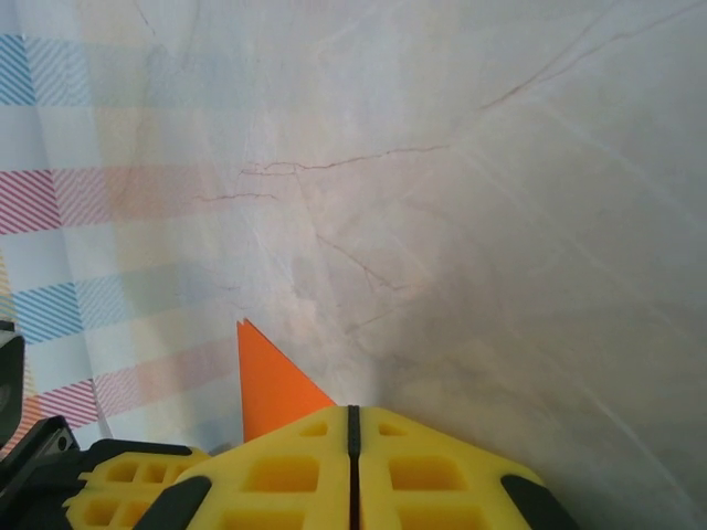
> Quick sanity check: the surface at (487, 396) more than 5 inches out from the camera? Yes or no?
no
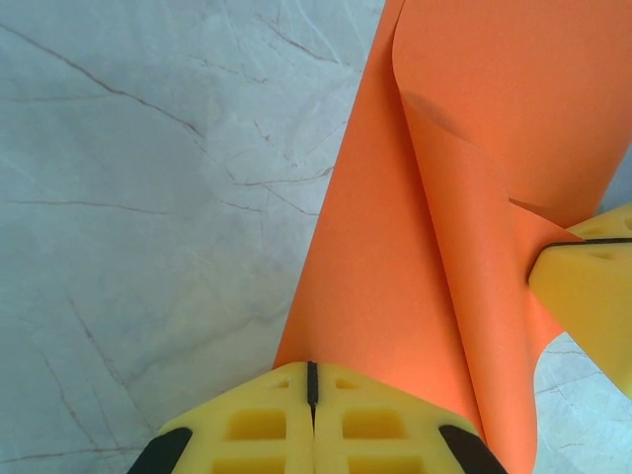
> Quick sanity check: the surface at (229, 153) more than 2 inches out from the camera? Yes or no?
yes
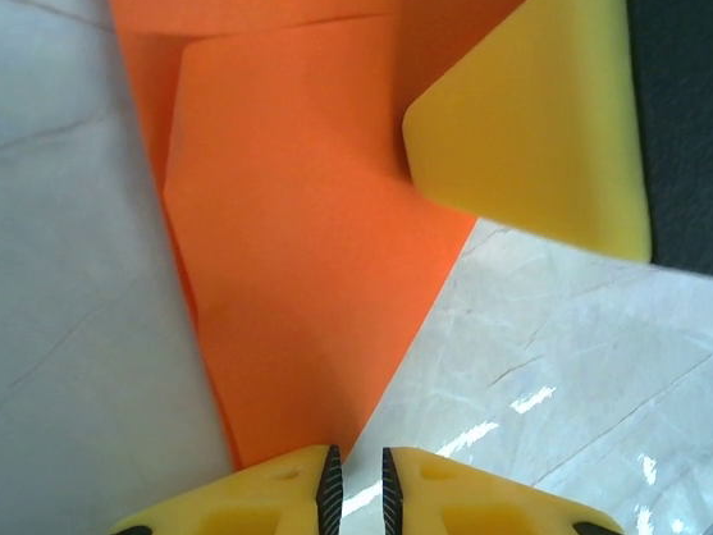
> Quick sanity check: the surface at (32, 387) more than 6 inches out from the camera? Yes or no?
no
